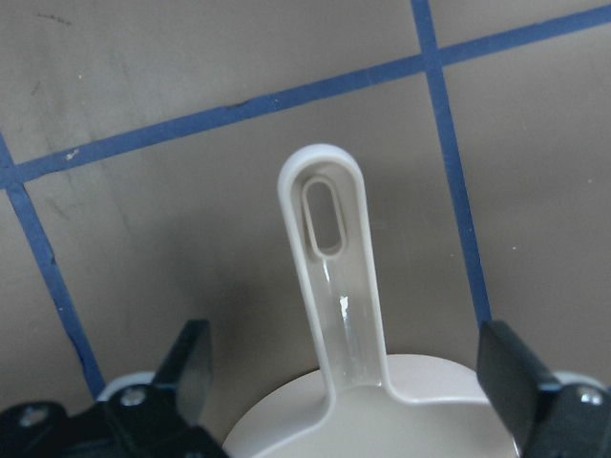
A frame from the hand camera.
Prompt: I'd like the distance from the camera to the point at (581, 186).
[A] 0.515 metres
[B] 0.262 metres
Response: B

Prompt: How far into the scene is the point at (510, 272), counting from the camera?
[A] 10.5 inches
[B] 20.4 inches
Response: A

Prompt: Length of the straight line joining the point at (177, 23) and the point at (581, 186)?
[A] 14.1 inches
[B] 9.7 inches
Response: B

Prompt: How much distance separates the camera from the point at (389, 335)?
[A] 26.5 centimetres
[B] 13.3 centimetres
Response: A

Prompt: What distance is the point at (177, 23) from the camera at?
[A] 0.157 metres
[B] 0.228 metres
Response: B

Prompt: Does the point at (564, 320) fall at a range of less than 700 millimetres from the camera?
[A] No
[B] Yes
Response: B

